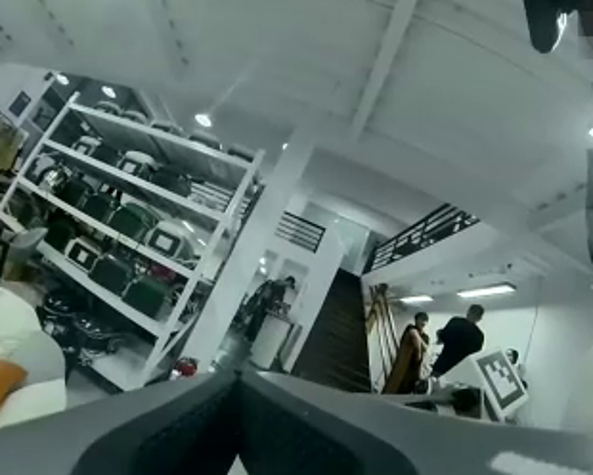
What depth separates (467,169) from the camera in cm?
262.8

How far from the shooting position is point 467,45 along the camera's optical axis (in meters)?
1.560

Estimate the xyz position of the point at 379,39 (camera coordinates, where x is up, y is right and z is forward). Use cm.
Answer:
(134.6, 62.2, 178.4)

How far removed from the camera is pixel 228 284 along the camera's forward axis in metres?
2.225

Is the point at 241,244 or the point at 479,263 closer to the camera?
the point at 241,244

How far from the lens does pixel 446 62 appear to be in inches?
68.74

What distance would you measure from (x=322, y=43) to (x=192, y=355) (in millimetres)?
2604

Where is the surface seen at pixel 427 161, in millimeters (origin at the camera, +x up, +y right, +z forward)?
(708, 1266, 2701)

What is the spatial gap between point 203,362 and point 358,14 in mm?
2729

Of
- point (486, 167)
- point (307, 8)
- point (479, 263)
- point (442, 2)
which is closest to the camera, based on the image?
point (442, 2)

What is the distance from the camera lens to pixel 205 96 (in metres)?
2.698

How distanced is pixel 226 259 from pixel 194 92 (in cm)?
180.1

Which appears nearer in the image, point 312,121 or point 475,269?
point 312,121

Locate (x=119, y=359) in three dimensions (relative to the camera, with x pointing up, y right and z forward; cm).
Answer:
(-92.7, -127.7, 178.8)

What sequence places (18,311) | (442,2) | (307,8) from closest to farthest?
1. (18,311)
2. (442,2)
3. (307,8)

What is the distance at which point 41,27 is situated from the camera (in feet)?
7.150

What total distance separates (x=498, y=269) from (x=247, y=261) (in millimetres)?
3856

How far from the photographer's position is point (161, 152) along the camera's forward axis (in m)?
2.312

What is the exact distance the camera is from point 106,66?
110.66 inches

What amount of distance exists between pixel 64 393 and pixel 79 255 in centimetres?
131.8

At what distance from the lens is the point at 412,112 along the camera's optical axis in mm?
2286

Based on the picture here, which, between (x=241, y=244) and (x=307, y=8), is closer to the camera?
(x=307, y=8)

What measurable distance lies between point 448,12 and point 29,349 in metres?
2.799
